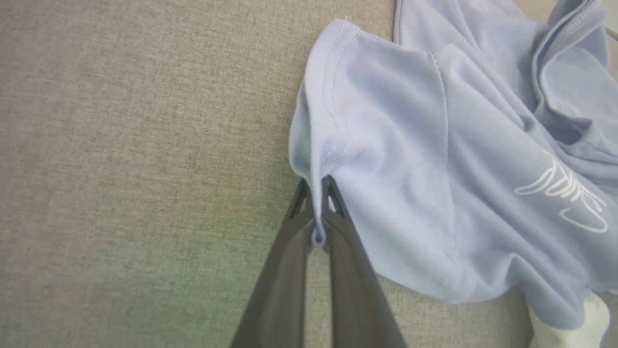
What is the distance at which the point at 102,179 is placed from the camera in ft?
0.362

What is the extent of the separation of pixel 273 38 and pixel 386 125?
88 mm

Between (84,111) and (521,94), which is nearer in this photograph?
(84,111)

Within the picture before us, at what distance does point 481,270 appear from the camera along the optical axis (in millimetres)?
137

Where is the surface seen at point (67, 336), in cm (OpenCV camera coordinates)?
(-10.9, 7.8, 9.7)

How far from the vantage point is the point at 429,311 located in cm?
13.4

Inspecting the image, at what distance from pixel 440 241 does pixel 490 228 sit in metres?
0.035

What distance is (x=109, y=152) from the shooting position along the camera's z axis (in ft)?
0.372

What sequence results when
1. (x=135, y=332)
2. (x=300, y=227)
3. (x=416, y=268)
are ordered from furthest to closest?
(x=416, y=268)
(x=135, y=332)
(x=300, y=227)

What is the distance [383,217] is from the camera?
125 millimetres

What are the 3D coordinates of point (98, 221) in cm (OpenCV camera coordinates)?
(-9.9, 2.7, 10.7)

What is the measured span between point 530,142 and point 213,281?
19.0 centimetres

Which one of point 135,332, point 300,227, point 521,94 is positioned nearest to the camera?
point 300,227

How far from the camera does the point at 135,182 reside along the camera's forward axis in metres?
0.113

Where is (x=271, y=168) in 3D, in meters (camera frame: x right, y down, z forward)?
(-0.020, 0.002, 0.128)

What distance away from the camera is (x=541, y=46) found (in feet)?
0.581

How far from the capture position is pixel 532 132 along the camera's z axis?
14.7 cm

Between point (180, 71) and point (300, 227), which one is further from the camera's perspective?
point (180, 71)

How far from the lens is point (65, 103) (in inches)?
4.47

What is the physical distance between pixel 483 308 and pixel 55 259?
23.2 cm

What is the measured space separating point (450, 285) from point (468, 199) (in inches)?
2.04

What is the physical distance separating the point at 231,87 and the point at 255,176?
0.173ft
